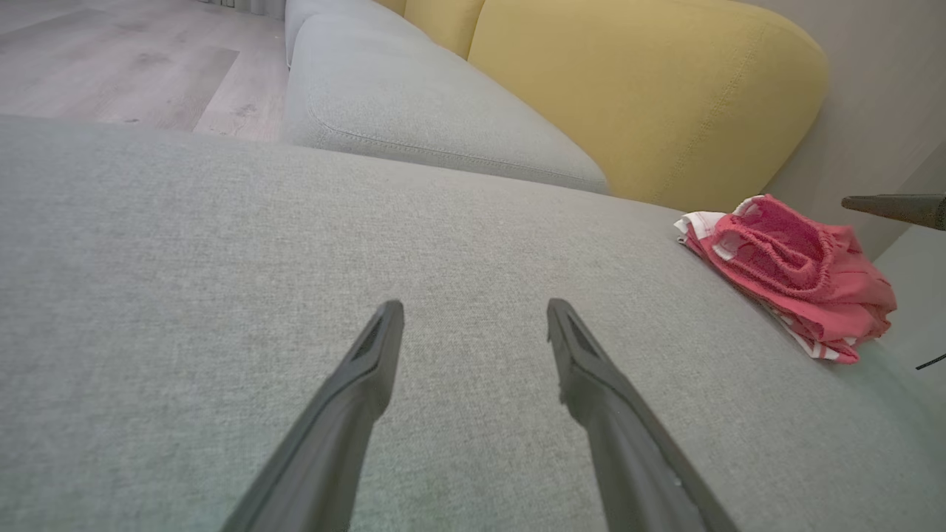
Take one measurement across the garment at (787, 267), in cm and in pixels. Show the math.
Real size ≈ 8.1 cm
Edges: (759, 300), (826, 225)
Apparent size = √((826 - 759)² + (300 - 225)²) = 101 px
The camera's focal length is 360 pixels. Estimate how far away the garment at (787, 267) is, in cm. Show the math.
Distance from the camera = focal length · real size / apparent size = 360 · 8.1 / 101 = 28.9 cm
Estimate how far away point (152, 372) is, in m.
0.113
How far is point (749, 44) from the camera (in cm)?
55.0
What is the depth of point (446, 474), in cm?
12.0
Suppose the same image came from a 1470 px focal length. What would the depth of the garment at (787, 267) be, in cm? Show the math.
Distance from the camera = focal length · real size / apparent size = 1470 · 8.1 / 101 = 117.9 cm
